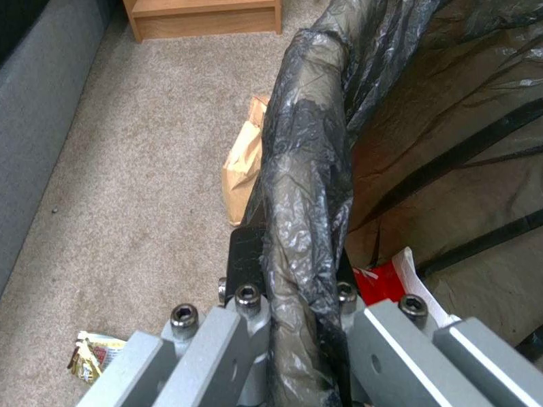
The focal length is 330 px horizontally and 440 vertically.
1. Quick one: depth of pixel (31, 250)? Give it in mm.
565 millimetres
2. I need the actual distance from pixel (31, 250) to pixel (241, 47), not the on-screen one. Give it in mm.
547 millimetres
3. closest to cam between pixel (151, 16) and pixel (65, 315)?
pixel (65, 315)
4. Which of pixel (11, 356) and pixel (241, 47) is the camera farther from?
pixel (241, 47)
